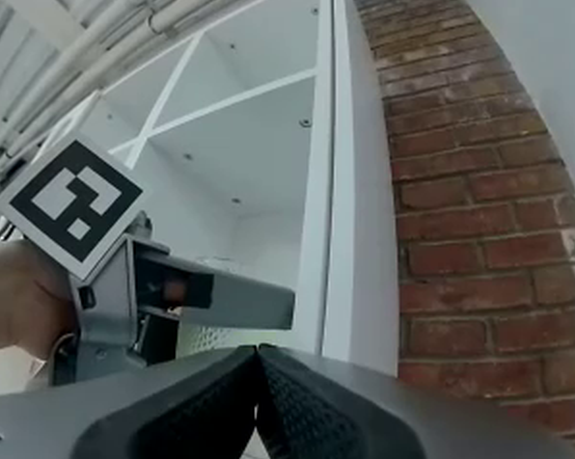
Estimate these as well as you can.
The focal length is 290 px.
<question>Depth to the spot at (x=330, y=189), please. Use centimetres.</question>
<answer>Around 19.7 centimetres</answer>
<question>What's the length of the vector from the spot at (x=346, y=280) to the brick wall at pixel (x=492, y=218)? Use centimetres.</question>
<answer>Around 39.4 centimetres</answer>
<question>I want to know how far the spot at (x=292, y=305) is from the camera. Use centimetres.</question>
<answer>Around 18.8 centimetres</answer>
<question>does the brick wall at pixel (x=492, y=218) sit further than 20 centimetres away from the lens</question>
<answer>Yes</answer>
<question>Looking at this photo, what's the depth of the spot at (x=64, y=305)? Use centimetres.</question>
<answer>Around 13.1 centimetres</answer>
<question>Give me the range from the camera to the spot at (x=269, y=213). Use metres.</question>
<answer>Around 0.517 metres</answer>
